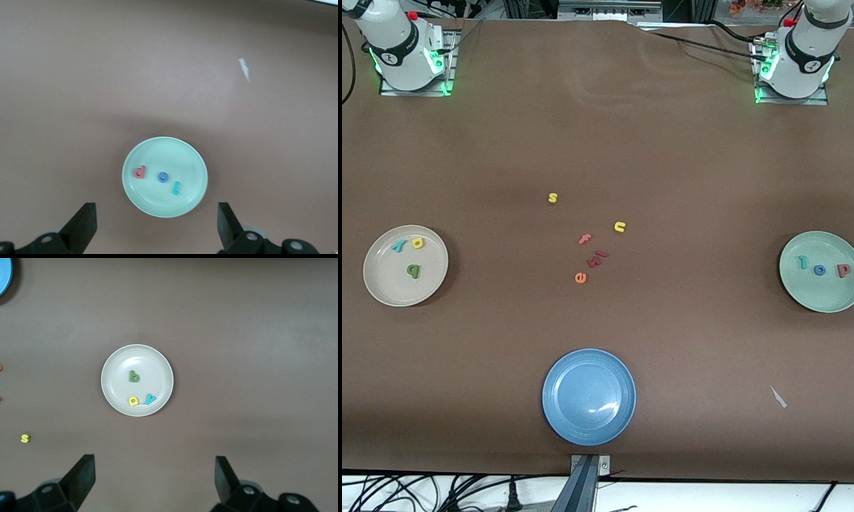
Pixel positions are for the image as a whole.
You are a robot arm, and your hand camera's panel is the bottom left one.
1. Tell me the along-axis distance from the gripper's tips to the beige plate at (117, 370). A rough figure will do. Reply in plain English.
The beige plate at (117, 370) is 42 cm ahead.
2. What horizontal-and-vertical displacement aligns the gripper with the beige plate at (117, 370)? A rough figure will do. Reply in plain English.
Just 14 cm left and 5 cm up.
